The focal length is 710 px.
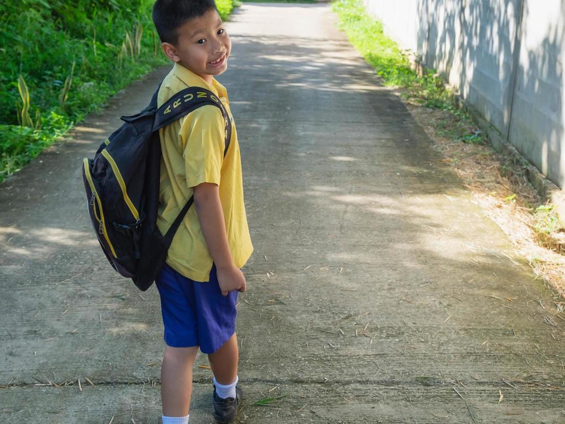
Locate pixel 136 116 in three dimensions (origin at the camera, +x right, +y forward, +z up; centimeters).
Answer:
(-49, 243, 32)

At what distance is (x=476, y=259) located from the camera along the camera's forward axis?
14.9 ft

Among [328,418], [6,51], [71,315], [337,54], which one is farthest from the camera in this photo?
[337,54]

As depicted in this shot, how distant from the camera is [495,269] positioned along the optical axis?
14.4 ft

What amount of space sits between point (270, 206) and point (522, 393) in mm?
2759

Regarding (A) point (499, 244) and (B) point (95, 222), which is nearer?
(B) point (95, 222)

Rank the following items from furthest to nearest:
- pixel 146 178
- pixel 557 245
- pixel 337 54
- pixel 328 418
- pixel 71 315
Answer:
pixel 337 54 > pixel 557 245 > pixel 71 315 > pixel 328 418 > pixel 146 178

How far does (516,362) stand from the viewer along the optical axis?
3359 millimetres

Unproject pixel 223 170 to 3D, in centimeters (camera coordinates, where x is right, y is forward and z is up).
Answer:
(-21, 250, 14)

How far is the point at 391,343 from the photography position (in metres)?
3.53

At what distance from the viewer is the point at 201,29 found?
2381 mm

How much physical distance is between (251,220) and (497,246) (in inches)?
68.0

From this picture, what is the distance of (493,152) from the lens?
6.79 meters

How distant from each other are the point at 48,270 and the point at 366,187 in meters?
2.68

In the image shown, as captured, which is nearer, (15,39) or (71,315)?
(71,315)

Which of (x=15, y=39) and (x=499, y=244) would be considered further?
(x=15, y=39)

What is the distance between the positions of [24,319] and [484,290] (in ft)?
8.35

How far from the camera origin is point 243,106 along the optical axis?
8.90 metres

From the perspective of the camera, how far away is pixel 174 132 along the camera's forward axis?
2.38m

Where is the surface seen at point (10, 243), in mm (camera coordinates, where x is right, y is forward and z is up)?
(-1777, 4738, -208)

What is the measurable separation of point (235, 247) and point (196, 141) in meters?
0.46

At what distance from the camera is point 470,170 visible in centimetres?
637

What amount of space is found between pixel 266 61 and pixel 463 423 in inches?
405
